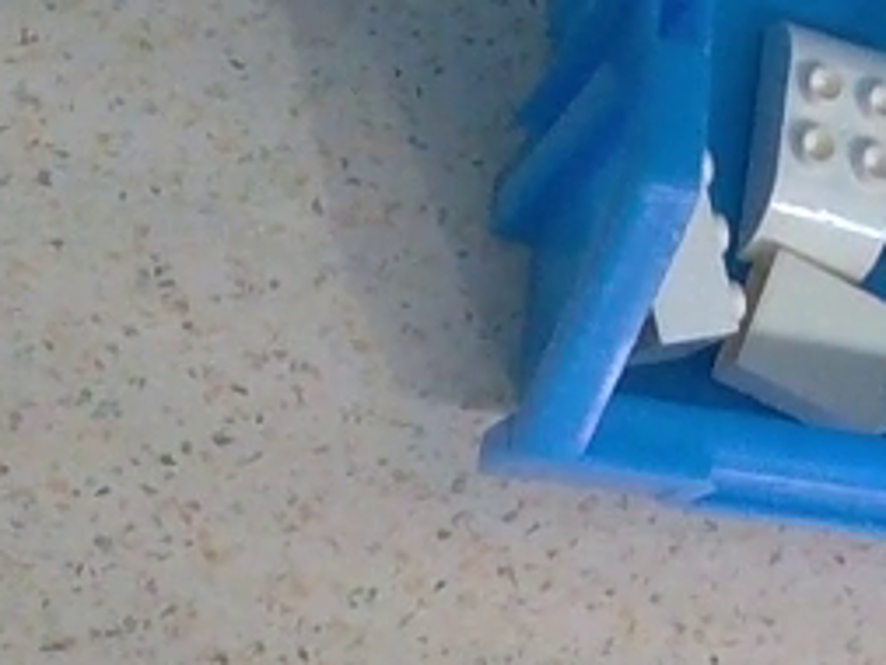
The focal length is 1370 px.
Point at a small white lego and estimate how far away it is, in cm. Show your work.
Location: (831, 96)
Edge pixels: (813, 260), (839, 41)
Apparent span = sqrt((839 - 813)^2 + (260 - 41)^2) = 221 px
Real span: about 5.6 cm
Distance from the camera = focal length * real span / apparent span = 1370 * 5.6 / 221 = 34.7 cm
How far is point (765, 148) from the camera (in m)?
0.33
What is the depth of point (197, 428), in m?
0.30
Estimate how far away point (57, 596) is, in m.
0.28
